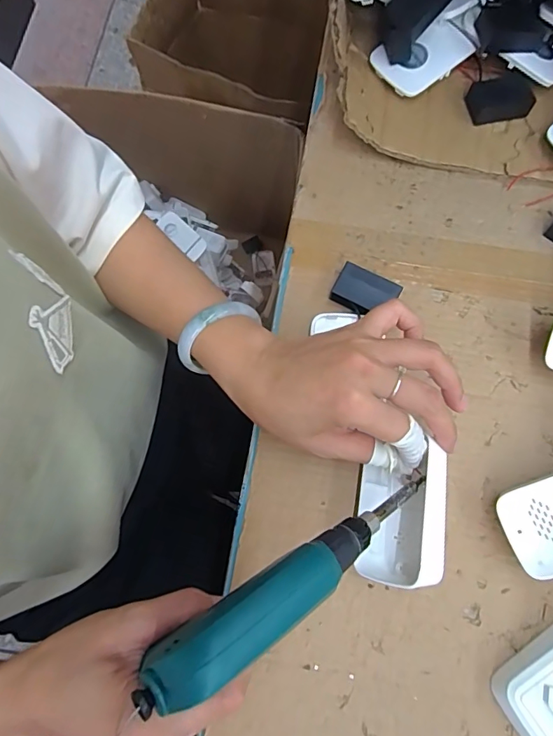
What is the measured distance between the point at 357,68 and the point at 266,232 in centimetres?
83.6

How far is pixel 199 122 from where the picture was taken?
0.92 m

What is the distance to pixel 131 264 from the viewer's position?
1.111 ft

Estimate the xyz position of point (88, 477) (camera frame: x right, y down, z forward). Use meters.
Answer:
(-0.123, 0.073, 0.306)

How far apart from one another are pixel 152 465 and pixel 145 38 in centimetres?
89.8

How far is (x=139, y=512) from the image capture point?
48.3 cm

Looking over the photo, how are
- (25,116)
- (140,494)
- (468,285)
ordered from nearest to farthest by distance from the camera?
(25,116), (468,285), (140,494)

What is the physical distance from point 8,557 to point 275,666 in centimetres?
17.9

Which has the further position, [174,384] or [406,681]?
[174,384]

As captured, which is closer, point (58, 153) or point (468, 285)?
point (58, 153)

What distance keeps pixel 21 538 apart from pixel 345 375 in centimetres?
20.8

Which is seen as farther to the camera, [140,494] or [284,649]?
[140,494]

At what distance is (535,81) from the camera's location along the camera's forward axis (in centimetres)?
38.2

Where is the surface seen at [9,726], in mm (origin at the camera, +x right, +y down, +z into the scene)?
(-140, 190, 243)

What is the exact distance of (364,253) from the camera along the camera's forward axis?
1.222ft

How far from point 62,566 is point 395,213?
38.4 centimetres

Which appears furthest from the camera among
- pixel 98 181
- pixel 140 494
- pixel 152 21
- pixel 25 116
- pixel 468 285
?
pixel 152 21

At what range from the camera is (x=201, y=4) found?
1101 mm

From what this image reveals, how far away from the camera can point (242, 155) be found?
97.6 centimetres

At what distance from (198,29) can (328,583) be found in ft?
4.41

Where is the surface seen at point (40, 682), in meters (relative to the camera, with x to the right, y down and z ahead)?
(-0.118, 0.159, 0.232)

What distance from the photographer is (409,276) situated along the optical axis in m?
0.37

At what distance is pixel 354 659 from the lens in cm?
29.7
